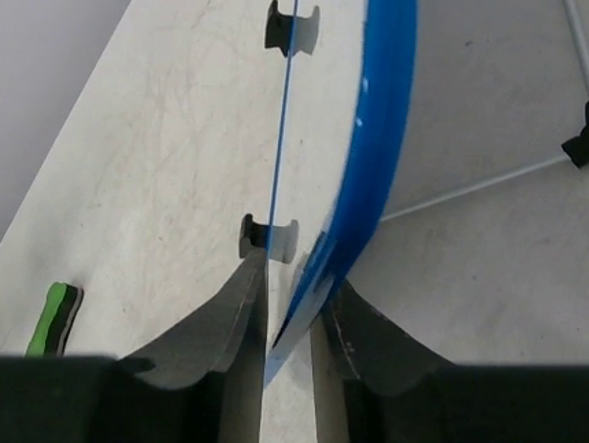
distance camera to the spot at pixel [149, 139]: 48.6 centimeters
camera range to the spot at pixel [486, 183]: 21.8 centimeters
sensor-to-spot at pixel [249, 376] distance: 9.2 centimeters
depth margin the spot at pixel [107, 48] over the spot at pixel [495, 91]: 47.2 centimeters
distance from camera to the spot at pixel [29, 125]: 74.8 centimeters
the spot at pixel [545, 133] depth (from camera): 20.8 centimeters
